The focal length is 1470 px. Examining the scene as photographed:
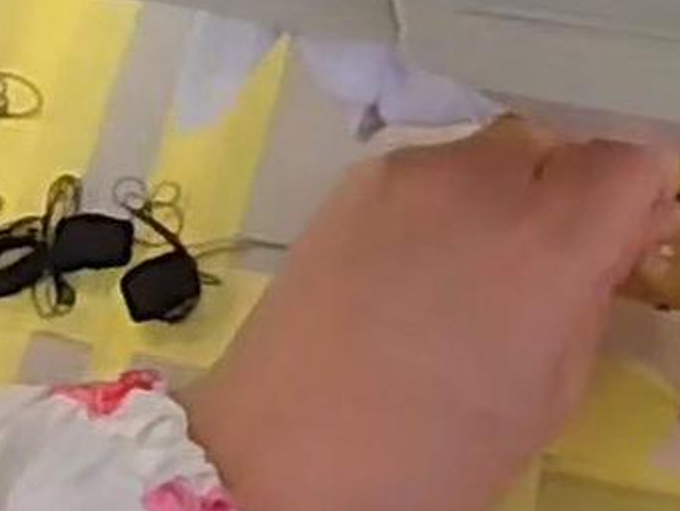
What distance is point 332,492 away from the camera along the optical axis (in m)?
0.265

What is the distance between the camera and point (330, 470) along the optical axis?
0.872 ft

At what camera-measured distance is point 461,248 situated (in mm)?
263

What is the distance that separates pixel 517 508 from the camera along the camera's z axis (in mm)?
314

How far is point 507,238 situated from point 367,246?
27 mm

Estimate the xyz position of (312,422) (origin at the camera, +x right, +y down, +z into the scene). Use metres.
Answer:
(-0.005, 0.030, 0.269)

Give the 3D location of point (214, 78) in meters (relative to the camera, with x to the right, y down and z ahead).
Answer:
(-0.029, -0.041, 0.346)

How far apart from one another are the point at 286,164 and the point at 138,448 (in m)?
0.097

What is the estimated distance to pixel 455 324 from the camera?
26.4 centimetres

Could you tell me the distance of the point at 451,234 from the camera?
0.870 feet

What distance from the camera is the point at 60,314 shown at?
0.340 m

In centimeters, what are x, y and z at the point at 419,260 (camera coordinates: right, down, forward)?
(1.5, 0.1, 26.6)

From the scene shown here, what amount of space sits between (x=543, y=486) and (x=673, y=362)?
40mm

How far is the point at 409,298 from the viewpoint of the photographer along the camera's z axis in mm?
265

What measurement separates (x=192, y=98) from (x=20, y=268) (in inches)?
2.16

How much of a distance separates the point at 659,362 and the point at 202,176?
0.370 ft

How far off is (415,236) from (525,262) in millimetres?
21

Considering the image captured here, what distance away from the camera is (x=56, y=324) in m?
0.340
